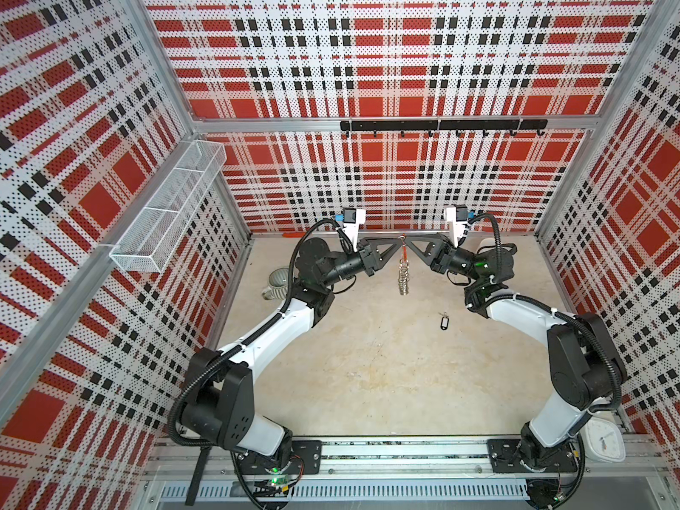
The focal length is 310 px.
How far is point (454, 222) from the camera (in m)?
0.665
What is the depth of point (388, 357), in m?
0.917
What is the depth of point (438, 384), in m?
0.862
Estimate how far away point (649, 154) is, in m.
0.778
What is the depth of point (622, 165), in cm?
86.3
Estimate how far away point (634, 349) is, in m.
0.824
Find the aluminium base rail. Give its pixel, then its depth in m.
(604, 456), 0.720 m
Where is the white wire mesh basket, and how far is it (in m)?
(174, 203), 0.790 m
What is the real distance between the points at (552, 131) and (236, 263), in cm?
120.1
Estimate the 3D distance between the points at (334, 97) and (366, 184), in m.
0.322
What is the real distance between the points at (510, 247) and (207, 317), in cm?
94.3
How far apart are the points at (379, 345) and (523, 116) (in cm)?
79.7
